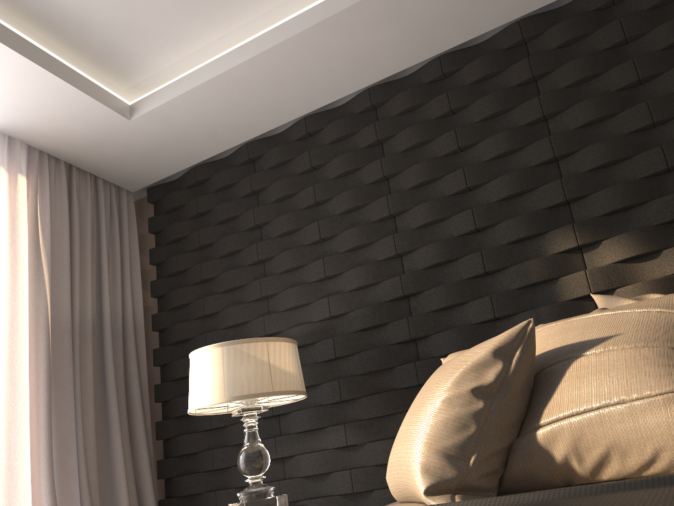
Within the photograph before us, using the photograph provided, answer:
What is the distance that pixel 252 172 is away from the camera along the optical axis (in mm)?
3446

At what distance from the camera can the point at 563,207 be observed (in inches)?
95.5

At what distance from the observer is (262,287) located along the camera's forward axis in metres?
3.18

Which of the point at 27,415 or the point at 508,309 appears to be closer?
the point at 508,309

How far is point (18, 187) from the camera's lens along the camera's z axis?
10.2 feet

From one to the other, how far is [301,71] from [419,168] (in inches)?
28.6

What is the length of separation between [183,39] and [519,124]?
62.4 inches

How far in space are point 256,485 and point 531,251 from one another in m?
1.43

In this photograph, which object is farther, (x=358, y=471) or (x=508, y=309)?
(x=358, y=471)

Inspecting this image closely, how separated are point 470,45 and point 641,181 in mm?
1106

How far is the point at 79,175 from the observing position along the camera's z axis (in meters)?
3.57

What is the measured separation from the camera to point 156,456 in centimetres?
348

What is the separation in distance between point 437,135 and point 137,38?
1.43 meters

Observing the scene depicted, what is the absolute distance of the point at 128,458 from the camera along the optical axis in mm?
3230

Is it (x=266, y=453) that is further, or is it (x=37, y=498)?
(x=37, y=498)

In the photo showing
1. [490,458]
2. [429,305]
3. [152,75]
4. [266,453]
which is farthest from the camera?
[152,75]

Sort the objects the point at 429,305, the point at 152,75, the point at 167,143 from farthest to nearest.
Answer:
the point at 167,143 > the point at 152,75 > the point at 429,305

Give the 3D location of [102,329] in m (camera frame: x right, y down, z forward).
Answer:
(-1.23, 0.41, 3.36)

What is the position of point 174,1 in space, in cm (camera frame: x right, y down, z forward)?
(-68, -107, 265)

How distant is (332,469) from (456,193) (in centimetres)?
137

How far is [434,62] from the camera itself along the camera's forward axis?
9.44 ft

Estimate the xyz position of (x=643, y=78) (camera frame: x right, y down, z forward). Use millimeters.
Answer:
(1233, -703, 2317)

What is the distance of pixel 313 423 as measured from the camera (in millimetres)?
2846
